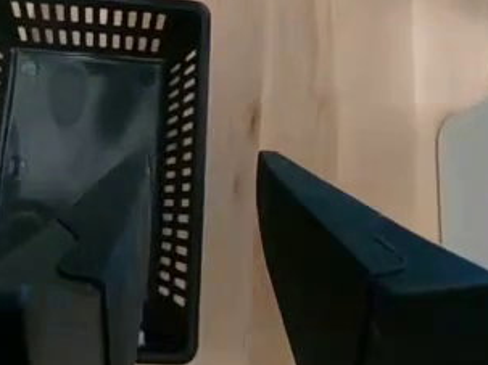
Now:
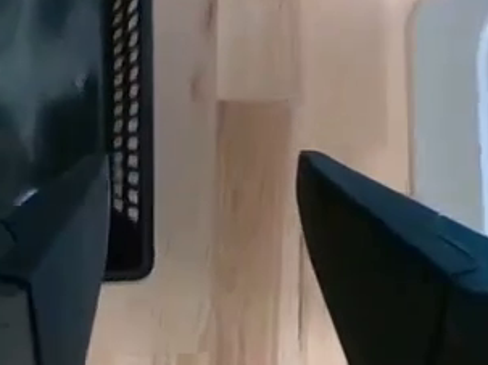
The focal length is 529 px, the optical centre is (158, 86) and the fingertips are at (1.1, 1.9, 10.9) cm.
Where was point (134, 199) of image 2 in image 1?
[181, 286]
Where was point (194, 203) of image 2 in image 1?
[234, 294]
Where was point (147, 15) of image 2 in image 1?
[201, 121]
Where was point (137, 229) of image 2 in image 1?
[184, 313]
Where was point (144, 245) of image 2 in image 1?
[189, 328]
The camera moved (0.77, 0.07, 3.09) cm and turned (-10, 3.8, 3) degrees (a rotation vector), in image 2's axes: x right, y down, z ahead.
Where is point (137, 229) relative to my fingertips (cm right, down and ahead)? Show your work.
Match in image 1: (184, 313)
Lens distortion: small
Without the rotation = (184, 313) rotated by (10, -3.8, -3) degrees = (157, 209)
Shift in x = 157 − 137 = 20 px
Pixels from centre = 157 − 158 = -1 px
Depth = (focal length × move right − pixels from centre × move ahead) / shift = (529 × 0.77 − (-1) × 3.09) / 20 = (407.33 − (-3.09)) / 20 = 410.42 / 20 = 20.5 cm
Right of the camera = (x − centre x) × depth / focal length = (137 − 158) × 20.5 / 529 = -0.8 cm
Down from the camera = (y − centre y) × depth / focal length = (229 − 86) × 20.5 / 529 = 5.5 cm
Offset = (right, down, depth) − fingertips = (-0.8, 5.5, 20.5) − (1.1, 1.9, 10.9) = (-1.9, 3.6, 9.6) cm
Between the fingers? no
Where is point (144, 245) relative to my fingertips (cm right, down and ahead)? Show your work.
Match in image 1: (189, 328)
Lens distortion: small, but the parallax is too slight for a reliable depth
Depth ≈ 19.2 cm
Right of the camera = (x − centre x) × depth / focal length = (144 − 158) × 19.2 / 529 = -0.5 cm
Down from the camera = (y − centre y) × depth / focal length = (245 − 86) × 19.2 / 529 = 5.8 cm
Offset = (right, down, depth) − fingertips = (-0.5, 5.8, 19.2) − (1.1, 1.9, 10.9) = (-1.6, 3.9, 8.3) cm
Between the fingers? no
